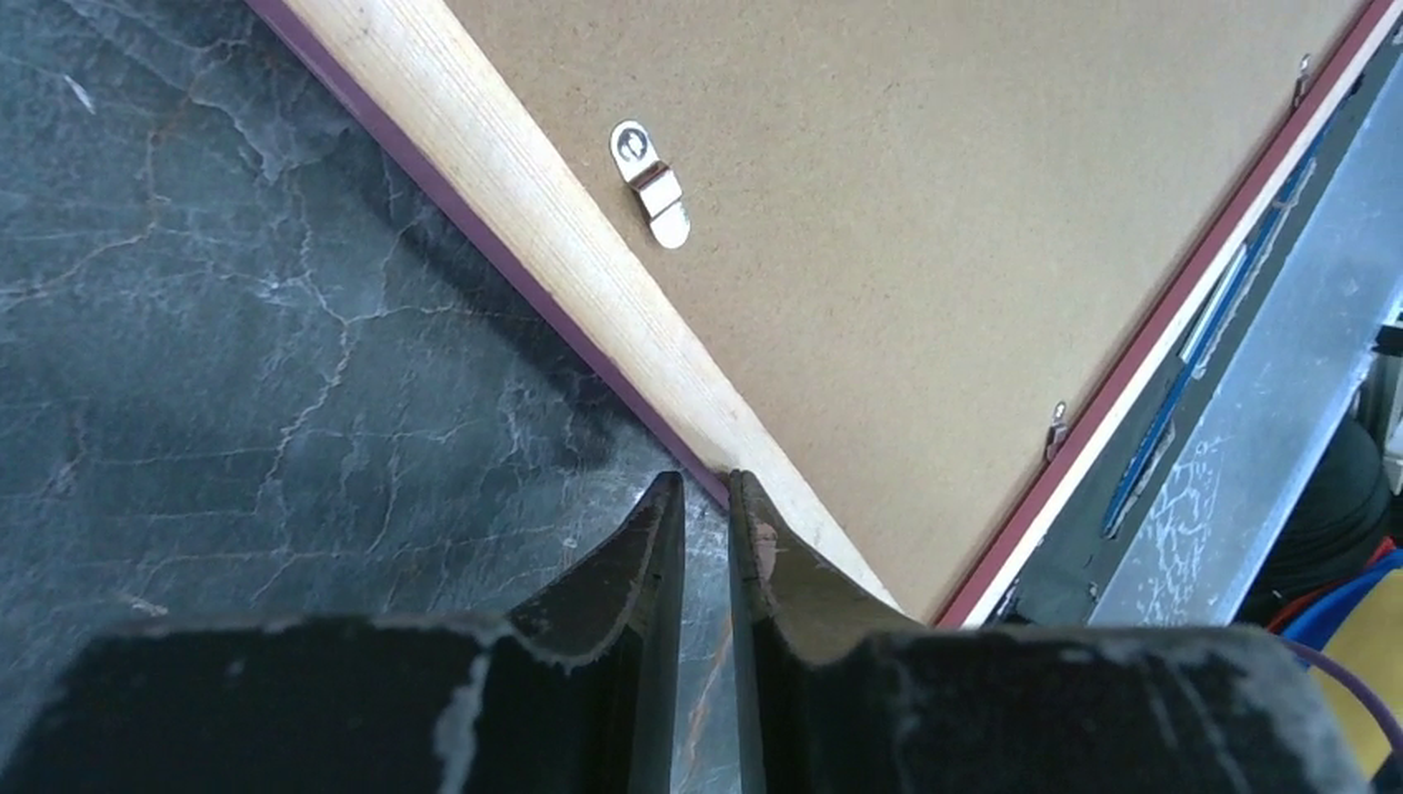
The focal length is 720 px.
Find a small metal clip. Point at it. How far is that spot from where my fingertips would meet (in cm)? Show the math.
Where the fingertips would meet: at (703, 489), depth: about 14.9 cm
Small metal clip: at (646, 172), depth: about 12.4 cm
Ahead = object depth - fingertip depth = 12.4 - 14.9 = -2.5 cm
Right of the fingertips: about -1.0 cm
Down from the fingertips: about -5.8 cm
Straight-line distance = sqrt(ahead^2 + right^2 + down^2) = sqrt((-2.5)^2 + (-1.0)^2 + (-5.8)^2) = 6.4 cm
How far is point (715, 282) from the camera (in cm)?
14.3
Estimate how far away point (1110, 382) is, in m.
0.275
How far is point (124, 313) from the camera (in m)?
0.093
